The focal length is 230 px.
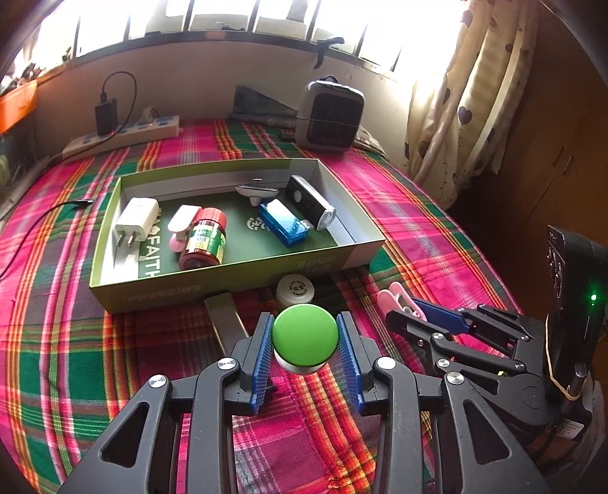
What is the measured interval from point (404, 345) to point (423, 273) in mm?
101

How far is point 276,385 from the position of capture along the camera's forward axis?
13.1 centimetres

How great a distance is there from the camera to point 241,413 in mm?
65

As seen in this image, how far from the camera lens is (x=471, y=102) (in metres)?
0.482

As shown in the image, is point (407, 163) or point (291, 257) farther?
point (407, 163)

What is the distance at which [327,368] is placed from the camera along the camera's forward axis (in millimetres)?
152

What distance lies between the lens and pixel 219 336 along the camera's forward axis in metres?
0.140

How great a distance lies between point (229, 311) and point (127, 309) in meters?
0.079

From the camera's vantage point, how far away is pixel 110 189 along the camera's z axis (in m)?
0.215

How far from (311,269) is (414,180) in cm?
51.1

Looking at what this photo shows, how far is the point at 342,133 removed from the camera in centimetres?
38.1

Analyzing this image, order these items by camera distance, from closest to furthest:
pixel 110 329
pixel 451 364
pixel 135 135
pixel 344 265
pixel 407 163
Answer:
pixel 451 364 → pixel 110 329 → pixel 344 265 → pixel 135 135 → pixel 407 163

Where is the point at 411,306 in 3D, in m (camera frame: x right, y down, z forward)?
(0.089, 0.039, 0.176)

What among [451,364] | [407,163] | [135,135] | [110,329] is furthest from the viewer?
[407,163]

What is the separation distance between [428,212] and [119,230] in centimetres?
42.6

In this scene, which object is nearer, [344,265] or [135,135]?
[344,265]

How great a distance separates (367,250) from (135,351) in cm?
20.5

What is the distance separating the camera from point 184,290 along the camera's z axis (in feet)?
0.473

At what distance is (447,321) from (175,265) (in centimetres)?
22.5

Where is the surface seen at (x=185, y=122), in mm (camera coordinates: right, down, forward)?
(-260, -300, 405)

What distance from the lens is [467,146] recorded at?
1.971 ft

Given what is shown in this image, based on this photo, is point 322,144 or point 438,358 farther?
point 322,144

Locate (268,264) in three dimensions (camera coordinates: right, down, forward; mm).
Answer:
(-24, 4, 161)
